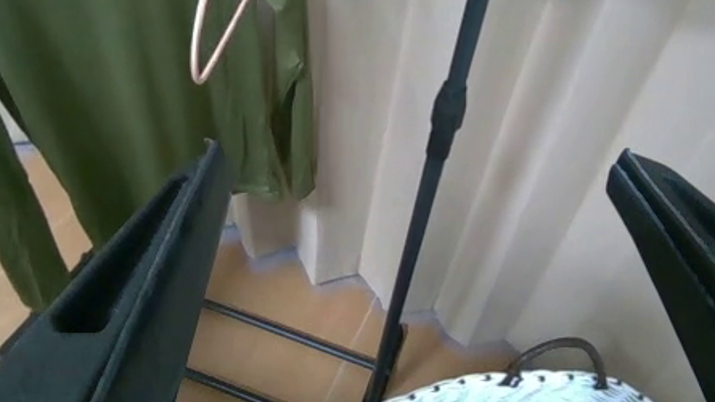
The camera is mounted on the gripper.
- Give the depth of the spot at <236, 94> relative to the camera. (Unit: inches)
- 32in
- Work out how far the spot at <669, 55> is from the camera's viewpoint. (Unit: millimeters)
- 678mm
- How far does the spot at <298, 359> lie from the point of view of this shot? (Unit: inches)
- 45in
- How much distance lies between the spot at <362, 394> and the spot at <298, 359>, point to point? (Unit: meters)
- 0.16m
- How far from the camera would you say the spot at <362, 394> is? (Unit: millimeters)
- 1110mm
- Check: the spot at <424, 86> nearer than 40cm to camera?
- no
